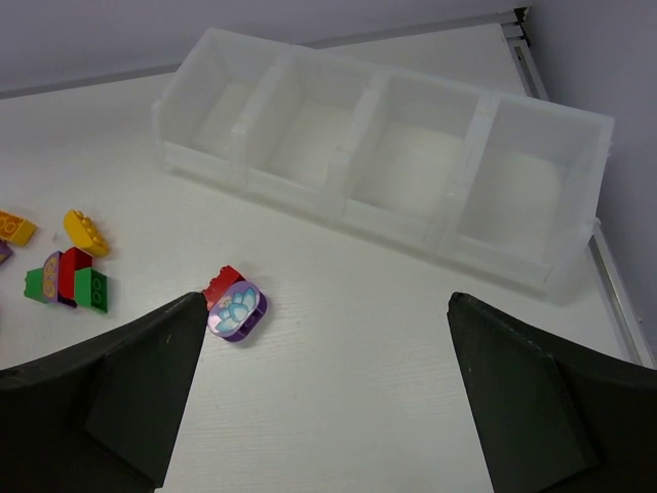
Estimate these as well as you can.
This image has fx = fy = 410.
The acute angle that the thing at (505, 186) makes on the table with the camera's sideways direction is 23 degrees.
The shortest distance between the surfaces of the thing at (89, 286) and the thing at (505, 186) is 147 mm.
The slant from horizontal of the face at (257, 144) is 90 degrees.
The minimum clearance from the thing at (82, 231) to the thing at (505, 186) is 111 mm.
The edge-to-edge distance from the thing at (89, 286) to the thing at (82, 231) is 26 mm.
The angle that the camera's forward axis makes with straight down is 24 degrees.
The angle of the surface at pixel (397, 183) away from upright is 89 degrees.
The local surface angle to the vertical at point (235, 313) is 88 degrees.
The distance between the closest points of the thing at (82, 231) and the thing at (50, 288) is 17 mm.
